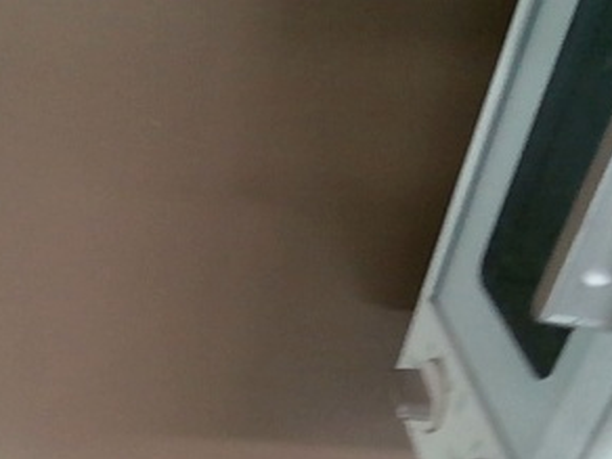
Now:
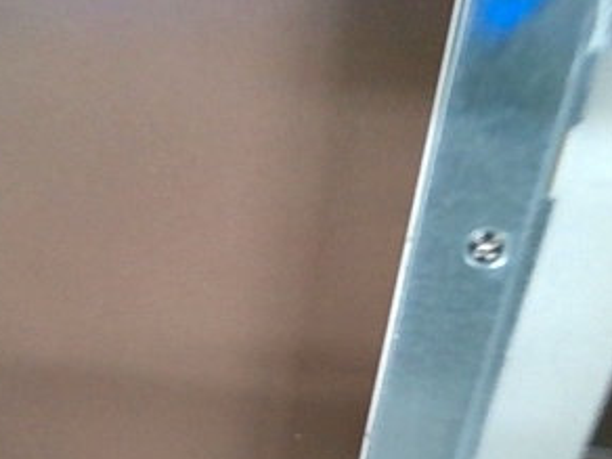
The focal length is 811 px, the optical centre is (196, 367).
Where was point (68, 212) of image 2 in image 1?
out of view
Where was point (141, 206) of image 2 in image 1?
out of view
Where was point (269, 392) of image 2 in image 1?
out of view
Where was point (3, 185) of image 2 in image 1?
out of view
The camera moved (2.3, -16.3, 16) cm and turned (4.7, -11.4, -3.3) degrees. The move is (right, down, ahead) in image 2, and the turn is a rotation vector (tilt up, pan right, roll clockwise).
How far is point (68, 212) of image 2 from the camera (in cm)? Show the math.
Match in image 1: out of view, so can't triangulate
Depth ≈ 18.0 cm
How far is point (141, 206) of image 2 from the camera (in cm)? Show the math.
Match in image 1: out of view, so can't triangulate
Depth ≈ 17.7 cm
